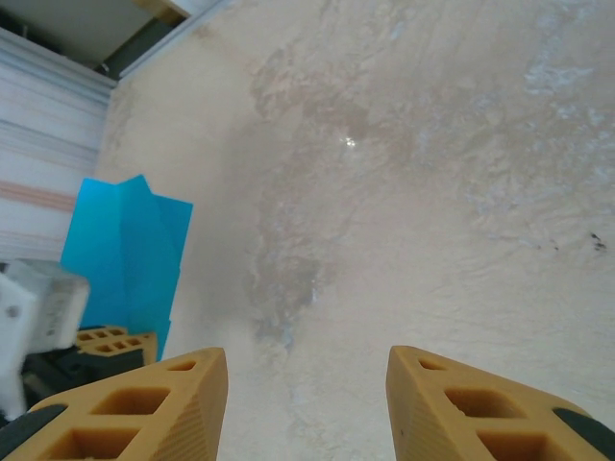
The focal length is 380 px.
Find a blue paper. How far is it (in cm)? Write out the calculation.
Pixel: (129, 230)
Opposite edges: (64, 250), (179, 273)
Apparent size = sqrt((179 - 64)**2 + (273 - 250)**2) = 117 px
Real size ~ 8.6 cm
Depth = focal length * real size / apparent size = 380 * 8.6 / 117 = 27.9 cm
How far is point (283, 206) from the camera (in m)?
0.341
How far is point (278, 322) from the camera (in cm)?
31.7
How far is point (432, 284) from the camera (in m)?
0.236
